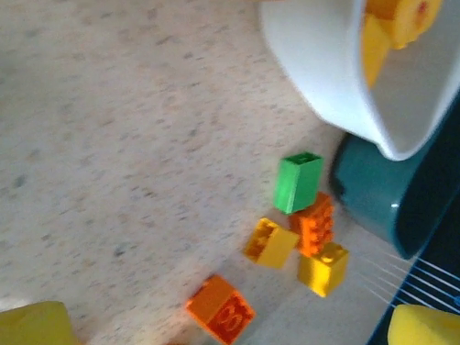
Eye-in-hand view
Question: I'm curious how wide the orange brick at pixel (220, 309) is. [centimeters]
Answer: about 3.1 cm

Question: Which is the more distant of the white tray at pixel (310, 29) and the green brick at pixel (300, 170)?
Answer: the green brick

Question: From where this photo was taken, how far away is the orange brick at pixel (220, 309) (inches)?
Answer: about 9.3 in

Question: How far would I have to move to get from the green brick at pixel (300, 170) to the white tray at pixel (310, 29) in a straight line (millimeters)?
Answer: about 107 mm

